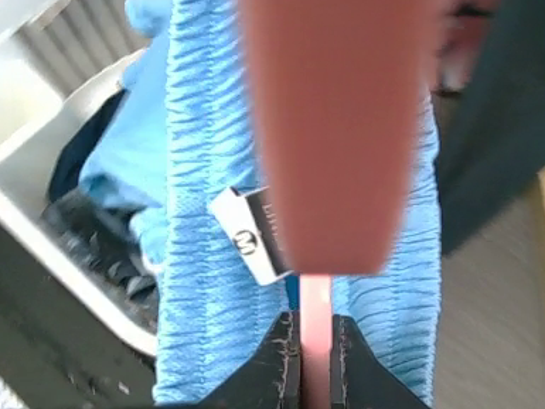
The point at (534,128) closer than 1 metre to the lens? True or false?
True.
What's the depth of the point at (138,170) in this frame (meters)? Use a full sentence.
The distance from the camera to the point at (138,170) comes out to 0.493 metres.
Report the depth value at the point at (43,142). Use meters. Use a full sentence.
The camera sees the point at (43,142) at a depth of 0.563 metres.
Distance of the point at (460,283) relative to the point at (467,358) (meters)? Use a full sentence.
A straight line from the point at (467,358) to the point at (460,283) would be 0.075 metres long.
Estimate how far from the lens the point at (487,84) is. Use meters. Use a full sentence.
The distance from the camera to the point at (487,84) is 0.422 metres.
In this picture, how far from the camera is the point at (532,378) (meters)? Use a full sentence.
The z-distance from the camera to the point at (532,378) is 0.493 metres.
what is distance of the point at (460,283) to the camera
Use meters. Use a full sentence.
Seen from the camera, the point at (460,283) lies at a depth of 0.538 metres.
